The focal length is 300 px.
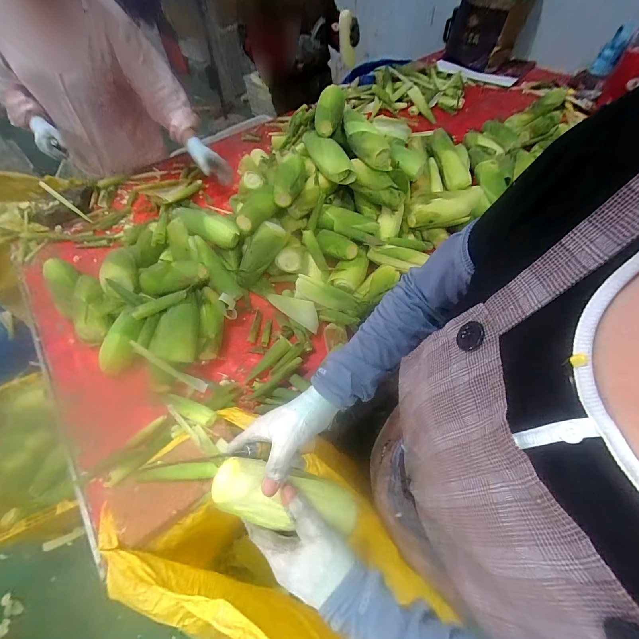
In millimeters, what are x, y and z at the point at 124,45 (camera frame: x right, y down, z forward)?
(-561, -789, 876)

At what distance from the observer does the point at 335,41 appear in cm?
102.7

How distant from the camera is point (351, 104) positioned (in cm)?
115.0

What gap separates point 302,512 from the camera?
0.311 m

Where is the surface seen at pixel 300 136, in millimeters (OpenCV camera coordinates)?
(-52, -502, 835)

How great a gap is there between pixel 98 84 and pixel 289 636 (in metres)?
1.429

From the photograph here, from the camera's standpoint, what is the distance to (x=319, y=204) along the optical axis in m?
0.826

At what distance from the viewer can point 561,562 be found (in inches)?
6.43

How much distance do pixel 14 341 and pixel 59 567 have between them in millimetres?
953

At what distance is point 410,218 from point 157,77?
876 millimetres

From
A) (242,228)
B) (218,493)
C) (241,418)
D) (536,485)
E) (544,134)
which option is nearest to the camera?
(536,485)

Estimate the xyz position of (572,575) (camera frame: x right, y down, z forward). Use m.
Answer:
(0.132, 0.134, 0.159)

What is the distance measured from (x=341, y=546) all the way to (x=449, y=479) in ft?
0.460

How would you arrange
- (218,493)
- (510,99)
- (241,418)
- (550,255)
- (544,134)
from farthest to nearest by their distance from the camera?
(510,99), (544,134), (241,418), (218,493), (550,255)

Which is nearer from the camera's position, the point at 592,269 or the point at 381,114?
the point at 592,269

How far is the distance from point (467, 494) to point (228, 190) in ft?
3.662

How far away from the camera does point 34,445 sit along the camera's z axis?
1009 mm

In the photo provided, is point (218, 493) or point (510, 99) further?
point (510, 99)

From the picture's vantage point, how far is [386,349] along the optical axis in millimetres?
400

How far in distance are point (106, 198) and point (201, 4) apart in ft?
6.072

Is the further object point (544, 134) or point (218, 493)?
point (544, 134)

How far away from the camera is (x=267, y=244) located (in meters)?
0.742

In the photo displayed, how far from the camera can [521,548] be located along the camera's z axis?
0.179 m
